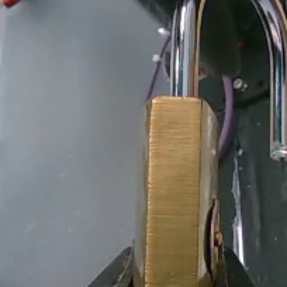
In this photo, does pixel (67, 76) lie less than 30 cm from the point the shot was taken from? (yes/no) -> No
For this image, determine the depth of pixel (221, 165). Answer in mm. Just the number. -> 507
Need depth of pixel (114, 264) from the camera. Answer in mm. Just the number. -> 126
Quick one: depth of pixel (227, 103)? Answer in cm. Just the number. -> 51.6
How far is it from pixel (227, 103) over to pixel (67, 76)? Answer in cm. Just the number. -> 30.7
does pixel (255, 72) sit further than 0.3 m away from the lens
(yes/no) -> Yes
